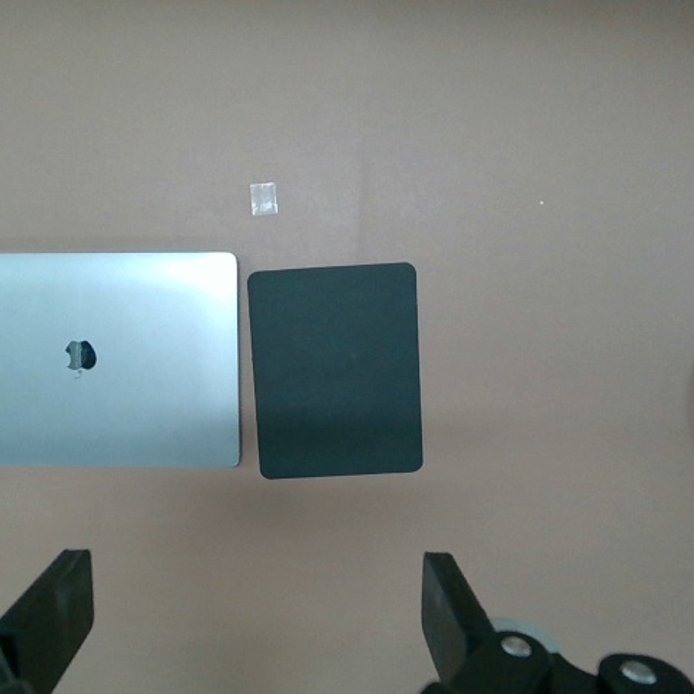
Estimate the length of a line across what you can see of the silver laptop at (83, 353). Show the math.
Actual size ~ 21.0 cm
Opposite edges: (83, 254), (84, 465)
Size in pixels = sqrt((84 - 83)**2 + (465 - 254)**2) = 211 px
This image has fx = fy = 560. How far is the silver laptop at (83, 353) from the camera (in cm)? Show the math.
Depth = focal length * actual size / size in pixels = 560 * 21.0 / 211 = 55.7 cm
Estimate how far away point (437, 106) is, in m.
0.525
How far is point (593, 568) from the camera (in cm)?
56.7
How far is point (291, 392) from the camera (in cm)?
55.4
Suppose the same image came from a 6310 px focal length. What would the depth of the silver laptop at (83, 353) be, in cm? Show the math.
Depth = focal length * actual size / size in pixels = 6310 * 21.0 / 211 = 628.0 cm
